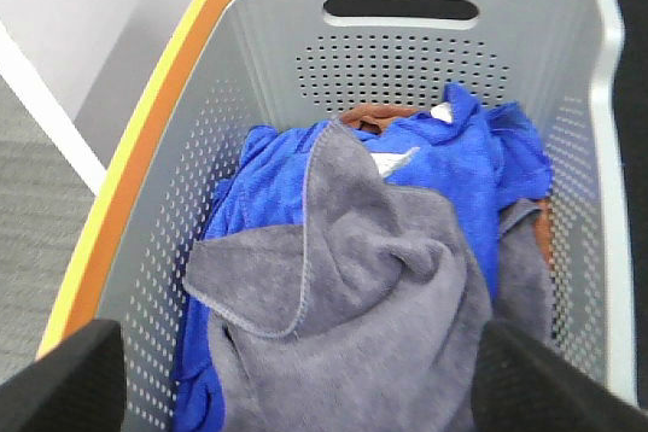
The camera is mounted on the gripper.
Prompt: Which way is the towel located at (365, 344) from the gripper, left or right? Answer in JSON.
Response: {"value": "right"}

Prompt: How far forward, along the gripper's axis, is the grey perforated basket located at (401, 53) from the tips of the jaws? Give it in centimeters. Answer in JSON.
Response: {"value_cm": 38.7}

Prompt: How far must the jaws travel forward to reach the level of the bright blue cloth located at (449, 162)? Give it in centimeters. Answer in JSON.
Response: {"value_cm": 33.6}

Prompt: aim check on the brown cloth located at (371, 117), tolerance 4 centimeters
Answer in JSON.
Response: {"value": false}

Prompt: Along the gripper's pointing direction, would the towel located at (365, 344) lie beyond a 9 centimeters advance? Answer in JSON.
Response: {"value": true}

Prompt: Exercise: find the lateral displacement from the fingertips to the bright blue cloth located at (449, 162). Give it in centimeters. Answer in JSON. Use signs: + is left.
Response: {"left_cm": -11.8}

